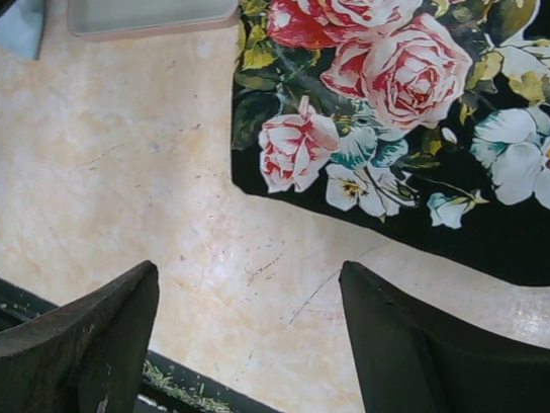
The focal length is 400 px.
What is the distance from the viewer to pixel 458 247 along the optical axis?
0.209 m

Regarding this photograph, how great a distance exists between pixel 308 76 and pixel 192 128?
0.343ft

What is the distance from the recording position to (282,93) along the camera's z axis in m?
0.249

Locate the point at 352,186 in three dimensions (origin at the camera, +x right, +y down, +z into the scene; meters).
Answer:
(0.045, -0.011, 0.232)

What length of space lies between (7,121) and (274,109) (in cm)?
29.3

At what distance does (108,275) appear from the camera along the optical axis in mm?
338

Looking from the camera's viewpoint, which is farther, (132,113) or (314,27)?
(132,113)

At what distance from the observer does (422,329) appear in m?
0.083

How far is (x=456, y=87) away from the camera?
0.703 ft

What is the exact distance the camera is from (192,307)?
30.6 centimetres

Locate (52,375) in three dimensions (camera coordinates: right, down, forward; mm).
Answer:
(-39, 30, 67)

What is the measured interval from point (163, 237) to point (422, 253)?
0.192 metres

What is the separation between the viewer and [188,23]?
290mm

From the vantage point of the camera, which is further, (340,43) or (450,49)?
(340,43)

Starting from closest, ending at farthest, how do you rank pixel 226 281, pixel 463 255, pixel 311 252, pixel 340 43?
pixel 463 255 < pixel 340 43 < pixel 311 252 < pixel 226 281

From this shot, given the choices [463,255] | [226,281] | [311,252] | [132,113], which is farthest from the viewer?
[132,113]

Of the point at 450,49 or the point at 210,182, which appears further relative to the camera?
the point at 210,182

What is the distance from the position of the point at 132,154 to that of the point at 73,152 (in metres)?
0.069

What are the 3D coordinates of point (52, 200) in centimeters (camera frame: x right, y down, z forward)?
(-20.8, -0.5, 36.0)

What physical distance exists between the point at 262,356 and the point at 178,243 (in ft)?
0.350

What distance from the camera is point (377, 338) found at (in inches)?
4.11

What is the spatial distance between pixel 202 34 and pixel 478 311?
10.28 inches

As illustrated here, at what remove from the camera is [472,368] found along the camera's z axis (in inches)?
2.38
